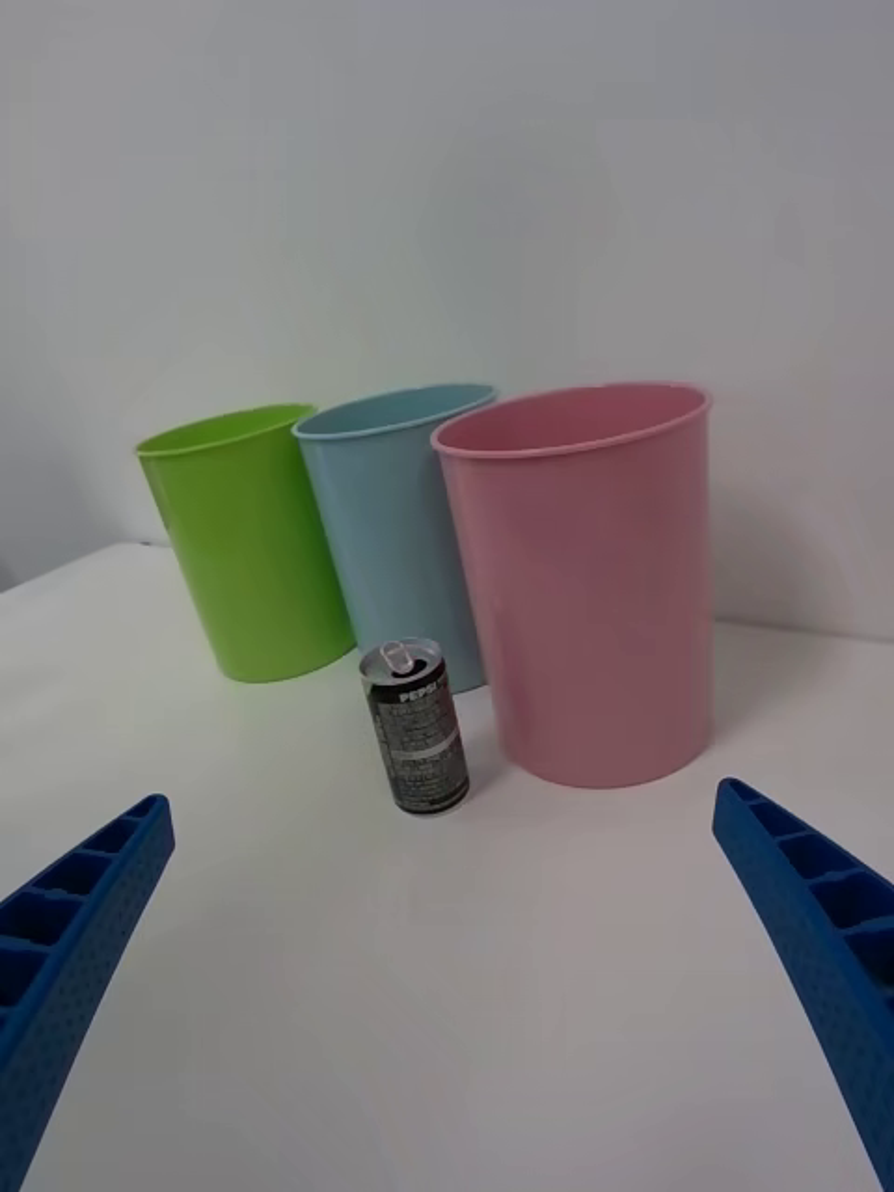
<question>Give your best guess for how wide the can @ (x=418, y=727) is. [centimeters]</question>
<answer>5.0 cm</answer>
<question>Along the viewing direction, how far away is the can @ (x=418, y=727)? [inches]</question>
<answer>17.3 in</answer>
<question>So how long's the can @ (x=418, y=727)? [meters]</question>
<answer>0.113 m</answer>
